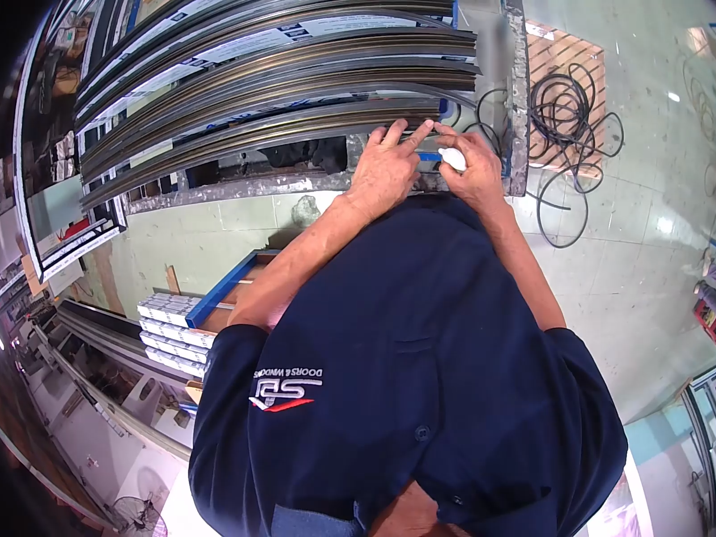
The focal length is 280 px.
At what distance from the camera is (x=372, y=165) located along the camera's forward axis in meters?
0.363

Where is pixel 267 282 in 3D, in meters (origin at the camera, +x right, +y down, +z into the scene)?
(-0.122, 0.018, 0.359)

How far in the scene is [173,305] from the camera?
5.807 ft

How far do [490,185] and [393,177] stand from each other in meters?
0.142

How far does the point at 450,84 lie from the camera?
0.344m

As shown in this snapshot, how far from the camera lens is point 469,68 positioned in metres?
0.323

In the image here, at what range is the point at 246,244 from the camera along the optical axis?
1.625 m

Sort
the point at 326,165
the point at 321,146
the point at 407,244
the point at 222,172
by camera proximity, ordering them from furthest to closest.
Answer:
1. the point at 222,172
2. the point at 321,146
3. the point at 326,165
4. the point at 407,244

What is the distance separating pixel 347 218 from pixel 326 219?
0.092ft

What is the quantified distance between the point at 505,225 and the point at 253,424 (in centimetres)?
39.5

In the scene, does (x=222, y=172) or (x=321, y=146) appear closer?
(x=321, y=146)

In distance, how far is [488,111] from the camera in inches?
41.55

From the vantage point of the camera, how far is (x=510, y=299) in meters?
0.229

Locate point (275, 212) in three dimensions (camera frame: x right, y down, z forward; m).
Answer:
(-0.466, -0.311, 1.480)

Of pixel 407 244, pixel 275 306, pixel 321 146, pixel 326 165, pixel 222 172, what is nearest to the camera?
pixel 407 244

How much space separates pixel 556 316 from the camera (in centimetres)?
33.1

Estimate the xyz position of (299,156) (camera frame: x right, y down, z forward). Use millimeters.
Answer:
(-144, -265, 613)

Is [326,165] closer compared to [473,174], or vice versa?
[473,174]

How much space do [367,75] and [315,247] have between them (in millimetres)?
285

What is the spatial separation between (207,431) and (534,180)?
1530 mm

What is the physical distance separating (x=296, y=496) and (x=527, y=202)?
4.902ft

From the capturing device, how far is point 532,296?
34.0 centimetres
